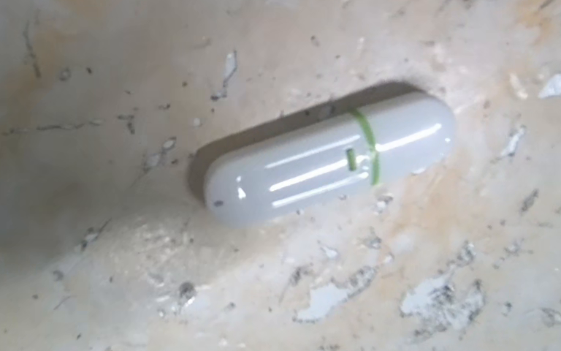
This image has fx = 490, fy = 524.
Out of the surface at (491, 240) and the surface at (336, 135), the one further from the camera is the surface at (491, 240).
